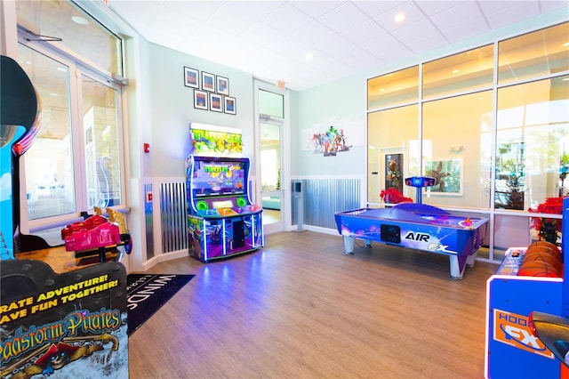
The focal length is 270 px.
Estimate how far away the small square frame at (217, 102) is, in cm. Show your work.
Edges: (216, 94), (216, 111)
Real size ≈ 31.2 cm
Size in the image = 111 − 94 = 17 px
Depth = focal length × real size ÷ size in the image = 270 × 31.2 ÷ 17 = 495.5 cm
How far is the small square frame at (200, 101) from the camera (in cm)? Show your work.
Edges: (201, 90), (201, 109)
Real size ≈ 32.2 cm
Size in the image = 109 − 90 = 19 px
Depth = focal length × real size ÷ size in the image = 270 × 32.2 ÷ 19 = 457.6 cm
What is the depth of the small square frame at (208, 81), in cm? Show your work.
Edges: (207, 72), (207, 91)
Real size ≈ 32.0 cm
Size in the image = 91 − 72 = 19 px
Depth = focal length × real size ÷ size in the image = 270 × 32.0 ÷ 19 = 454.7 cm
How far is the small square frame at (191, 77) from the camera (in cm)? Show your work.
Edges: (191, 68), (191, 88)
Real size ≈ 32.5 cm
Size in the image = 88 − 68 = 20 px
Depth = focal length × real size ÷ size in the image = 270 × 32.5 ÷ 20 = 438.8 cm
